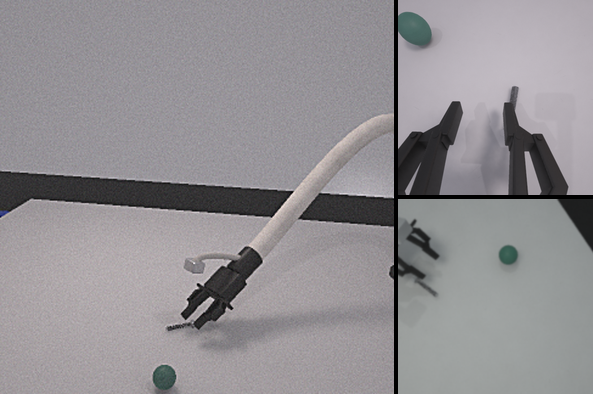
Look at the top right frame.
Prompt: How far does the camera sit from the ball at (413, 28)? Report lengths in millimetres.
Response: 140

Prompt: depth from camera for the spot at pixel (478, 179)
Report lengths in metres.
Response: 0.119

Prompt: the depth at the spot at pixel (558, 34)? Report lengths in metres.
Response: 0.168

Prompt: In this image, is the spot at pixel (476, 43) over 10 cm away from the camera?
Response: Yes

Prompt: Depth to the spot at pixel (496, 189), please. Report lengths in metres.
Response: 0.116

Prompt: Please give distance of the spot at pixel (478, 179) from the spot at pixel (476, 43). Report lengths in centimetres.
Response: 19.3

